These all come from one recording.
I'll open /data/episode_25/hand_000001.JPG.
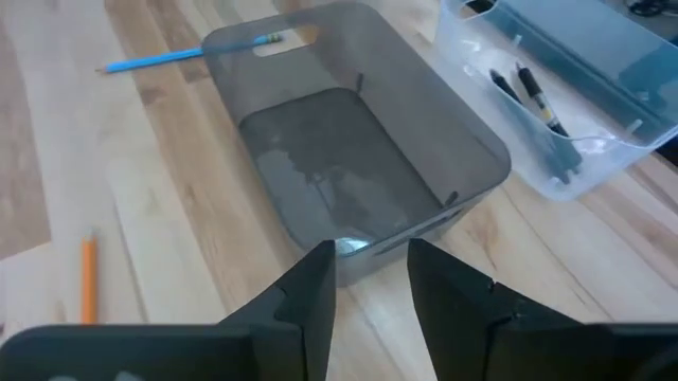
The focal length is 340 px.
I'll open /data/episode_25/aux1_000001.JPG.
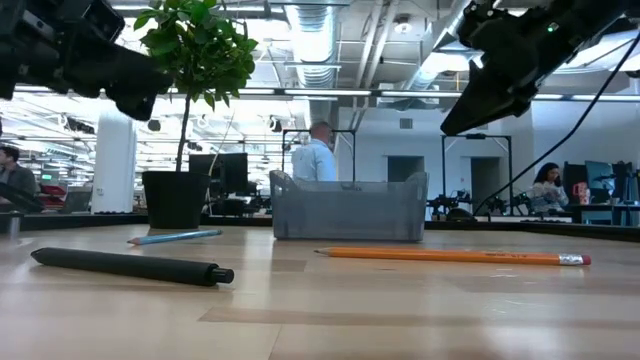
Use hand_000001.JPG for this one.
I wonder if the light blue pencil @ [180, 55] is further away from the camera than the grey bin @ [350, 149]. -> yes
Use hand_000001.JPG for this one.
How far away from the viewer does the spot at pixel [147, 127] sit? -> 30.2 cm
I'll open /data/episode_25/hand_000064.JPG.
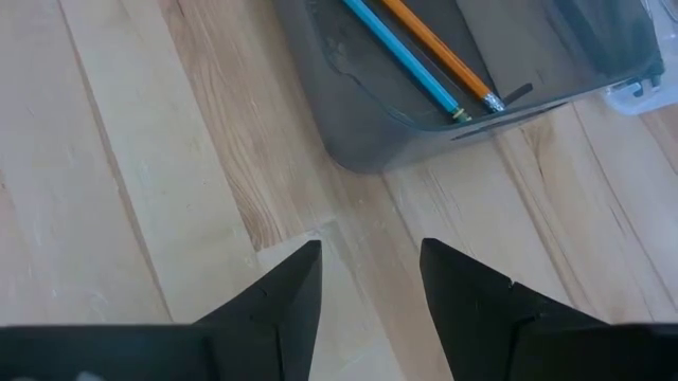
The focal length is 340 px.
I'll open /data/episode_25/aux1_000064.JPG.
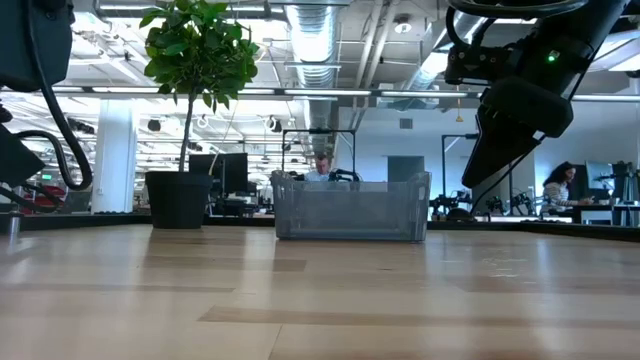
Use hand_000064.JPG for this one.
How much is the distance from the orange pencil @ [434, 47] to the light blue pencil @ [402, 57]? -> 2.4 cm
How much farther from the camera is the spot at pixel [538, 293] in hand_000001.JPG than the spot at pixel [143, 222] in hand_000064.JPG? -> 8.5 cm
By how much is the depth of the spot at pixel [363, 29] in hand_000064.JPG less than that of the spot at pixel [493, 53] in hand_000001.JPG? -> 17.6 cm
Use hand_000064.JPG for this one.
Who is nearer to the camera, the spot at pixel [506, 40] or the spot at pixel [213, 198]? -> the spot at pixel [213, 198]
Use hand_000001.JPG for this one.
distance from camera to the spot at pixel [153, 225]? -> 25.4 cm
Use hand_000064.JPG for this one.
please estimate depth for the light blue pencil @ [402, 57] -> 21.0 cm
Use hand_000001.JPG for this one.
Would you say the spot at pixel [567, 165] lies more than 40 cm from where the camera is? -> no
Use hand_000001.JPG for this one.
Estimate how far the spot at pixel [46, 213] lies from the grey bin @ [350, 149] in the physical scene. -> 23.7 cm
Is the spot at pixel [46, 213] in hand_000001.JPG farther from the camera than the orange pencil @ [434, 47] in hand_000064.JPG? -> yes
